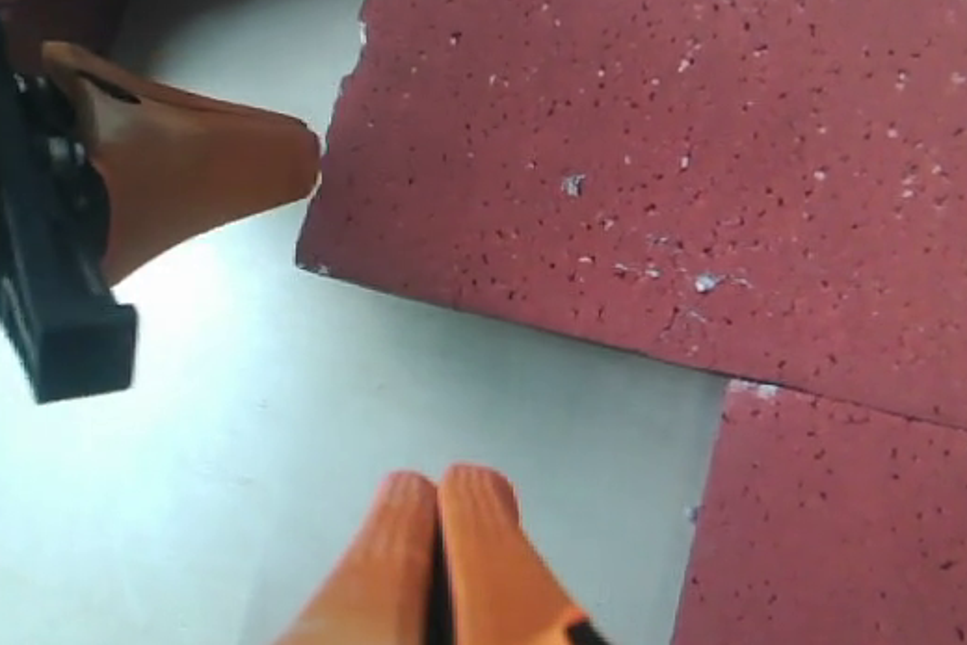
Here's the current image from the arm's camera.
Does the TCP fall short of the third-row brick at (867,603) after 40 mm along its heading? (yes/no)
Yes

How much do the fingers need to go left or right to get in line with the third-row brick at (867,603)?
Right: 9.4 cm

